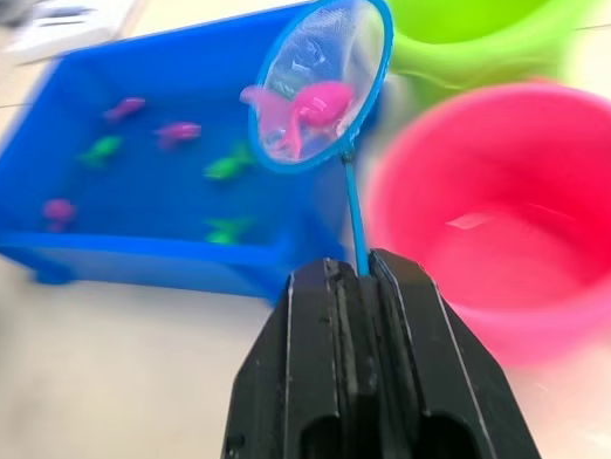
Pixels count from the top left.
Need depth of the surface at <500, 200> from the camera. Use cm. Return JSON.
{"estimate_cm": 24.6}
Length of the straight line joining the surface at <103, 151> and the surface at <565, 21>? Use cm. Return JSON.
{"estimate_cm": 38.6}
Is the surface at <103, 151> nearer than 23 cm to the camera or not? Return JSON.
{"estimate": false}
